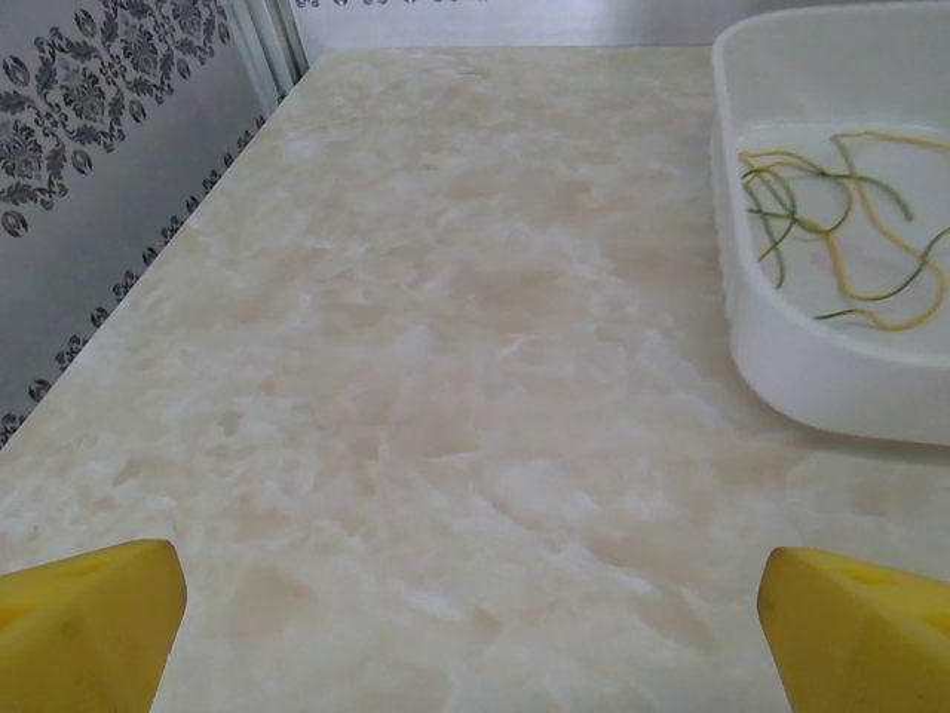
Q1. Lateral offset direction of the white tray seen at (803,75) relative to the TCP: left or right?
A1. right

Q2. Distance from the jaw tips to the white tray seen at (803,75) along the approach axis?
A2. approximately 0.299 m

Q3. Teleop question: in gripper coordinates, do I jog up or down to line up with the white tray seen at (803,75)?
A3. up

